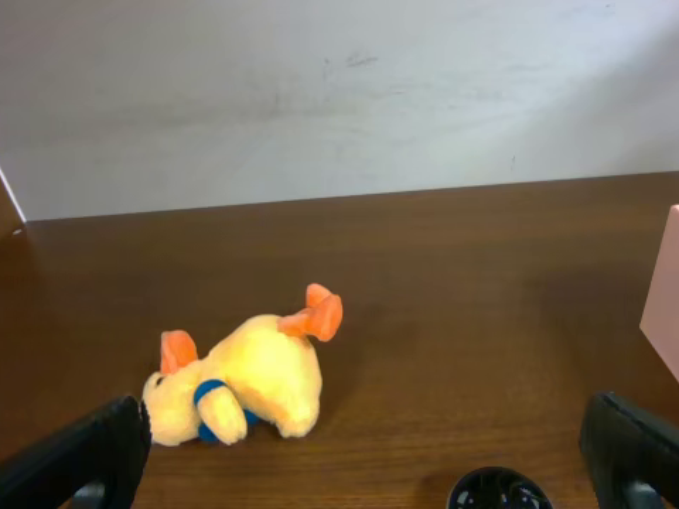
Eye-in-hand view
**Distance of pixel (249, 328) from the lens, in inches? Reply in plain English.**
From the viewpoint of this photo, pixel (249, 328) is 12.3 inches away.

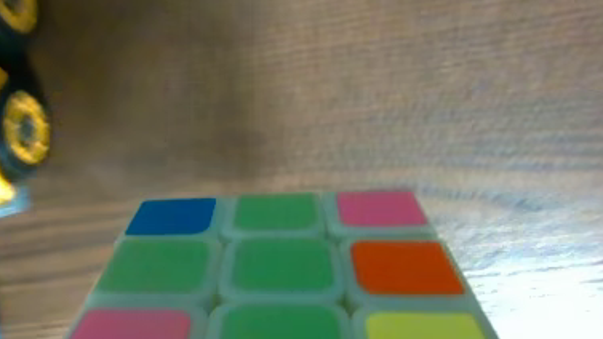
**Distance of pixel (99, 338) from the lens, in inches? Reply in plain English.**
From the viewpoint of this photo, pixel (99, 338) is 2.6 inches away.

